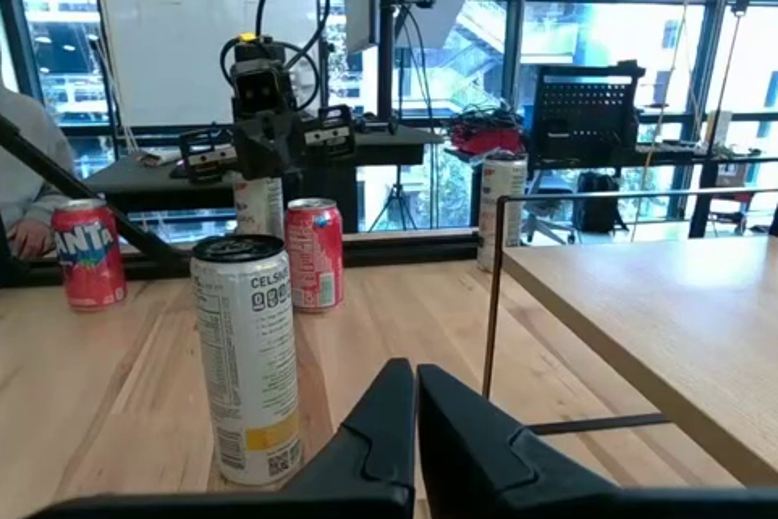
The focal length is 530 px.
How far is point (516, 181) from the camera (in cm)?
69.4
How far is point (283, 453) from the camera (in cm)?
34.3
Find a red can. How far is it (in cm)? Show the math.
Pixel: (83, 220)
Edge pixels: (79, 201), (100, 307)
Apparent size = √((100 − 79)² + (307 − 201)²) = 108 px
Actual size ≈ 12.4 cm
Distance = focal length × actual size / apparent size = 530 × 12.4 / 108 = 60.9 cm
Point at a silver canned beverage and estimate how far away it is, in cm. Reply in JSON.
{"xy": [241, 264], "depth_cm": 28.6}
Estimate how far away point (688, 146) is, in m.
2.813
